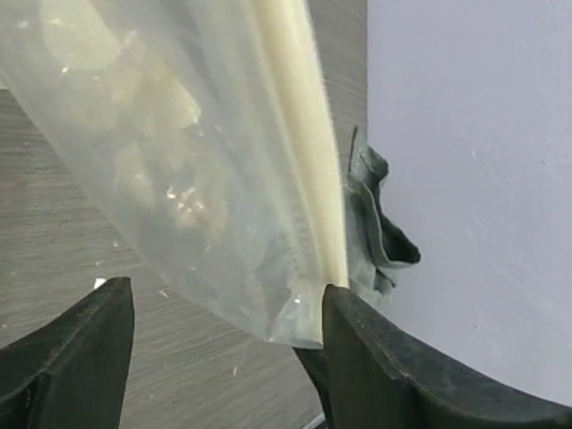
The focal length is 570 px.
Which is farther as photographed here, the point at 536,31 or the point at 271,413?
the point at 536,31

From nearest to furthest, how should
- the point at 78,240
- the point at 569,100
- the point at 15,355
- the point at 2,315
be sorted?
the point at 15,355 < the point at 2,315 < the point at 78,240 < the point at 569,100

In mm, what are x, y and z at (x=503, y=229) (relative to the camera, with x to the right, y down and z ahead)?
(286, 20, 783)

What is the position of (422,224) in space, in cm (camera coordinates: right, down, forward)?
(19.0, 1.5, 82.8)

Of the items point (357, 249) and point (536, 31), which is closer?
point (357, 249)

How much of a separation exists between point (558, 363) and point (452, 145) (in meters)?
0.314

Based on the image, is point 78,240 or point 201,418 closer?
point 78,240

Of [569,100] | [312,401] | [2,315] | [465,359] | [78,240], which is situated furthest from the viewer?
[465,359]

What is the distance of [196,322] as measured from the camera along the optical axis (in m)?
0.435

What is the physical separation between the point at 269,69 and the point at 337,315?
58 mm

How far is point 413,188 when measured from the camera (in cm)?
83.1

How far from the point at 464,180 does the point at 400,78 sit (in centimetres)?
17.1

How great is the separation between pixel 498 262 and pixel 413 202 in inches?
5.42

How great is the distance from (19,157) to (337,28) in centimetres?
49.2

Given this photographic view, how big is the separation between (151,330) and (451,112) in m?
0.570

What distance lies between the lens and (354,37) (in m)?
0.750

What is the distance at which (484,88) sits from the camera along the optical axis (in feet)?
2.585

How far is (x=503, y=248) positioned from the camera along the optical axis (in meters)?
0.784

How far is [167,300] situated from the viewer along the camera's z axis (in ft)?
1.320

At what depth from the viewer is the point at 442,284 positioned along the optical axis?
82.0 centimetres

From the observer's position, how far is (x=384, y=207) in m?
0.850

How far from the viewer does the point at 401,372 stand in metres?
0.088

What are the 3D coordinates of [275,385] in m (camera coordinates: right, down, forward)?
(-0.011, 0.167, 0.557)
